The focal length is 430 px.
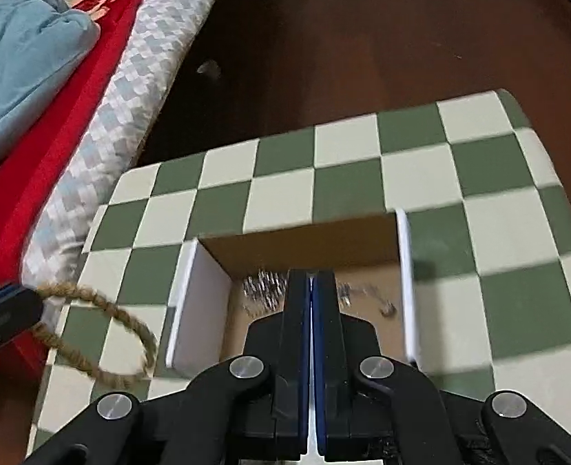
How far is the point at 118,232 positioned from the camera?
531 millimetres

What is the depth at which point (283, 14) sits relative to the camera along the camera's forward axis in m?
1.77

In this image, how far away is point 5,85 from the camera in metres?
0.73

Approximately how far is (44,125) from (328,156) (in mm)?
588

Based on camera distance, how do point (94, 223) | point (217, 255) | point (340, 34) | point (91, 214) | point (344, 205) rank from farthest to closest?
point (340, 34), point (91, 214), point (94, 223), point (344, 205), point (217, 255)

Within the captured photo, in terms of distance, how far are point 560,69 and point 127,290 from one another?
1.27 m

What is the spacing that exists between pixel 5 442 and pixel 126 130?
0.97 m

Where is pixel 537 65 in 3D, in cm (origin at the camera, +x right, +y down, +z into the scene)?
(77.3, -49.0, 106.0)

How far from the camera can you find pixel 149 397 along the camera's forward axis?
37.6 centimetres

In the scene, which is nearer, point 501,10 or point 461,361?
point 461,361

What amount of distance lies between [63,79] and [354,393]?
3.094ft

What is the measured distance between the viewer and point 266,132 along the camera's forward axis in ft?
4.21

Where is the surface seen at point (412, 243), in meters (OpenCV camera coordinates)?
(0.116, 0.012, 0.379)

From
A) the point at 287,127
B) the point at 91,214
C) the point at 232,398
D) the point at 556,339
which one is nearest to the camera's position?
the point at 232,398

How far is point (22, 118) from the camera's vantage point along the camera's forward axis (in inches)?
27.98

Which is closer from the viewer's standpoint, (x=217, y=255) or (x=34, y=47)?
(x=217, y=255)

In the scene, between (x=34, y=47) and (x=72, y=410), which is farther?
(x=34, y=47)

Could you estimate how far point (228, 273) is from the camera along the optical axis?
0.41 meters

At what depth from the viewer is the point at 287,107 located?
1.32 m

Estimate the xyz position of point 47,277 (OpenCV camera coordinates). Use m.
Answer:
(-0.329, 0.072, 0.524)

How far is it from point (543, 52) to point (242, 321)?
4.174ft

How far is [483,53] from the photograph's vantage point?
3.826 feet

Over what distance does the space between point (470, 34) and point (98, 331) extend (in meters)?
1.40
